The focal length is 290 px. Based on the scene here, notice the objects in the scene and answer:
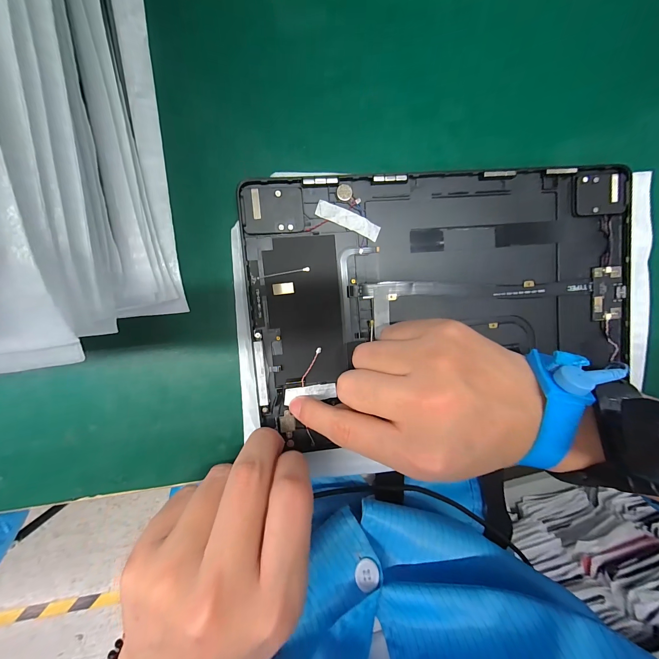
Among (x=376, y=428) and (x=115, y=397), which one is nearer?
(x=376, y=428)

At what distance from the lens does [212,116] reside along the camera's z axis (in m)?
0.18

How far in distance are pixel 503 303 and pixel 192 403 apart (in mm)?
215

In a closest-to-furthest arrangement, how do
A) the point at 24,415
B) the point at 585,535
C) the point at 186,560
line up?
the point at 186,560 < the point at 24,415 < the point at 585,535

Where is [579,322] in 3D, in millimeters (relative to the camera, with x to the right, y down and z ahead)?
(174, -5, 204)

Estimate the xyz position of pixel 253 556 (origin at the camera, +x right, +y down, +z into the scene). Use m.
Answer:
(-0.032, 0.094, 0.121)

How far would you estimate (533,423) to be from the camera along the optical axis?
15.2 centimetres

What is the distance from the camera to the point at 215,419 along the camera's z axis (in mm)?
186

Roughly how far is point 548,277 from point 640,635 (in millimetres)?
779

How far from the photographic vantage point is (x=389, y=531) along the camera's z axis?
23.8 cm

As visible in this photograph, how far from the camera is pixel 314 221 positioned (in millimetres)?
178

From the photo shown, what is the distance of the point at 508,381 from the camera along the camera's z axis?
0.15 meters

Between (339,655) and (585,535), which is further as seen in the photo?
(585,535)

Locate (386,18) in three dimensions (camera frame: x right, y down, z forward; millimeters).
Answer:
(36, -198, 186)

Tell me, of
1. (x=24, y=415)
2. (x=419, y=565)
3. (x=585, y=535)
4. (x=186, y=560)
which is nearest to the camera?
(x=186, y=560)

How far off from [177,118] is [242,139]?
38mm

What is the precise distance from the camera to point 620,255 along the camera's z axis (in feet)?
0.66

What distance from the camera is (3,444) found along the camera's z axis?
0.17 m

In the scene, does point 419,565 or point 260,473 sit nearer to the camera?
point 260,473

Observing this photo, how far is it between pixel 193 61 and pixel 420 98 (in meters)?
0.14

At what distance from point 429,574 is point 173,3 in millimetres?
420

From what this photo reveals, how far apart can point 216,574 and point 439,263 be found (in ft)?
0.65

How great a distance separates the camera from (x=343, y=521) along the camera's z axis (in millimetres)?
238
